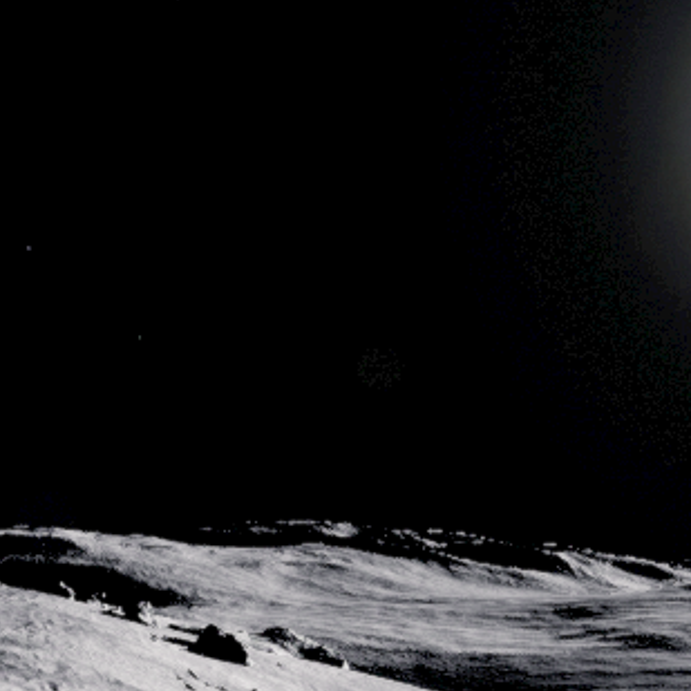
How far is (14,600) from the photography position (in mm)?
63948

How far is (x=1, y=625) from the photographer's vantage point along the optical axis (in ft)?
156

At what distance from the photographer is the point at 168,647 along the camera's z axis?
5612cm

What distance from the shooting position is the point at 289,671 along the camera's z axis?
6462 cm
